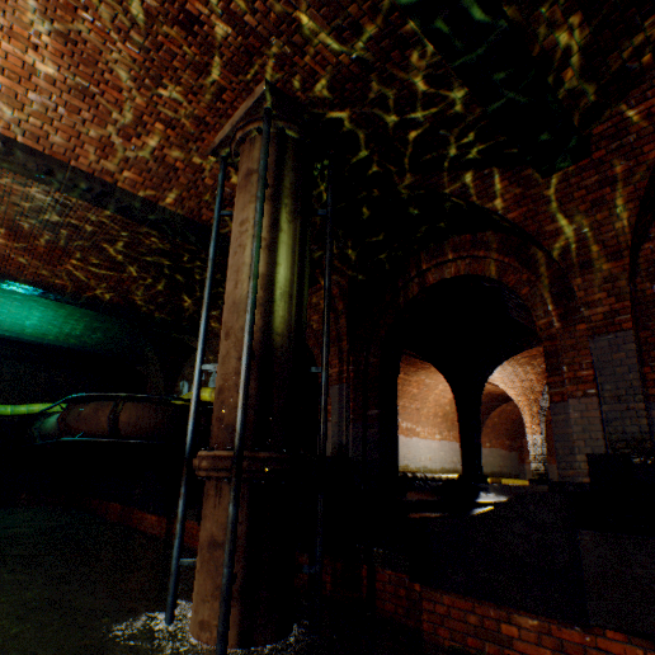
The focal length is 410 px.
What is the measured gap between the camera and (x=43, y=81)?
4907mm

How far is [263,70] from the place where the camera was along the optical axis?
486 centimetres

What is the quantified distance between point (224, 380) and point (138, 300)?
24.2 feet

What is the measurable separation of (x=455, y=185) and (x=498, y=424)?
20.3 meters

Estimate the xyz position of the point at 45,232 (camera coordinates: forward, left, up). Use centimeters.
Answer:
(809, 567, 185)

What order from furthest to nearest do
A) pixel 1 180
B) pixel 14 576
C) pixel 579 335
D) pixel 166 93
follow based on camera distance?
1. pixel 14 576
2. pixel 1 180
3. pixel 579 335
4. pixel 166 93

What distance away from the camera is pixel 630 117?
501 cm

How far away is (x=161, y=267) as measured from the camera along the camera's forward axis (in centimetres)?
932

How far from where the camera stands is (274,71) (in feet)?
16.0

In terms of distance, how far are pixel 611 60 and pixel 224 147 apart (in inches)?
179

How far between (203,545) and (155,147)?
5194 mm

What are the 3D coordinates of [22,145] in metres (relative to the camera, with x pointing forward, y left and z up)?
(5.46, 4.07, 2.39)

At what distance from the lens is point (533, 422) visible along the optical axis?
15.5 m

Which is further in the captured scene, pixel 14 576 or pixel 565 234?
pixel 14 576

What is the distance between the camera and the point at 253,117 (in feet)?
17.5

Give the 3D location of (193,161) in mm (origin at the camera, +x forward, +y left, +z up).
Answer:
(6079, 1974, 2382)

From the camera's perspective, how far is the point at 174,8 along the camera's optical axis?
427 cm

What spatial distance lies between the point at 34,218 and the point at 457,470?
19512 mm

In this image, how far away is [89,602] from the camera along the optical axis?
11204mm

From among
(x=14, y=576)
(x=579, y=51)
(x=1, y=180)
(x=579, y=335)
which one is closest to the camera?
(x=579, y=51)

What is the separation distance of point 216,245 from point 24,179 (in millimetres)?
3556

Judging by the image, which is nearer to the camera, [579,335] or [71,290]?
[579,335]

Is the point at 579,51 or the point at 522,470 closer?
the point at 579,51
